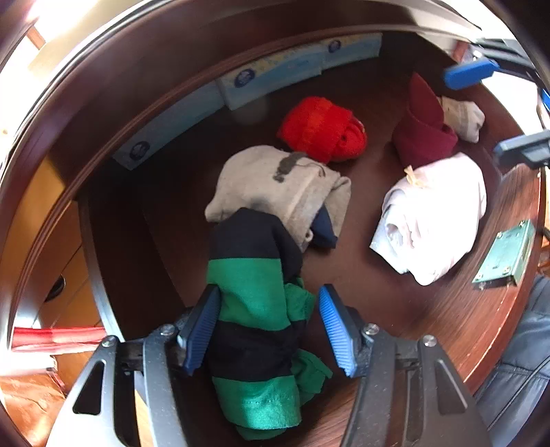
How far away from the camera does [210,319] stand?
89 millimetres

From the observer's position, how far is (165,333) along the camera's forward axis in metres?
0.067

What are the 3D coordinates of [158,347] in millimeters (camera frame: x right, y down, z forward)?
(-39, 39, 59)

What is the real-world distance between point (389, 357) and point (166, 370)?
0.240ft

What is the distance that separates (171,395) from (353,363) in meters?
0.058

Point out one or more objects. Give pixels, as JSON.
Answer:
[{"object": "red roll", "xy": [319, 129]}, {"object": "grey roll", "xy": [275, 185]}, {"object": "white roll", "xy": [433, 220]}, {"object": "metal lock plate", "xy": [505, 254]}, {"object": "open dark wood drawer", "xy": [395, 295]}]

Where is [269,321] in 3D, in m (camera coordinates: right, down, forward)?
(0.000, 0.039, 0.090)

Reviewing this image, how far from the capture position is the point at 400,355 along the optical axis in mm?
57

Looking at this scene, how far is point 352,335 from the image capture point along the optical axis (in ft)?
0.226

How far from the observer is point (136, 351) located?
0.058 m

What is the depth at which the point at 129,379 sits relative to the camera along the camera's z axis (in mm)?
52

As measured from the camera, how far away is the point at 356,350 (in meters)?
0.063

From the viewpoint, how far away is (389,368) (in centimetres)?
5.0
